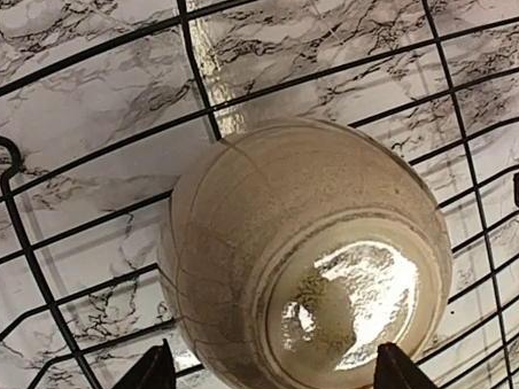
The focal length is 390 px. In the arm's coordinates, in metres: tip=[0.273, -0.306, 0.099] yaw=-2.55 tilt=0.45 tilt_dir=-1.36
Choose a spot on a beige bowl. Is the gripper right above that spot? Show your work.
Beige bowl: at (304, 256)
Where the gripper would land: (271, 359)
Gap right in the picture ≈ 0.009 m
Gap up in the picture ≈ 0.030 m
Picture right, in the arm's axes = (cos(yaw), sin(yaw)) = (cos(-2.55), sin(-2.55)) = (-0.830, -0.558)
Picture up, in the arm's axes = (-sin(yaw), cos(yaw)) = (0.558, -0.830)
Move = gap right × picture right + gap up × picture up = 0.009 × (-0.830, -0.558) + 0.030 × (0.558, -0.830) = (0.009, -0.030) m
Target = tip + move = (0.273, -0.306) + (0.009, -0.030) = (0.282, -0.336) m
Distance to move = √(0.009² + (-0.030)²) = 0.031 m
Lined up (within 0.02 m)? 0.031 ≥ 0.02, so no
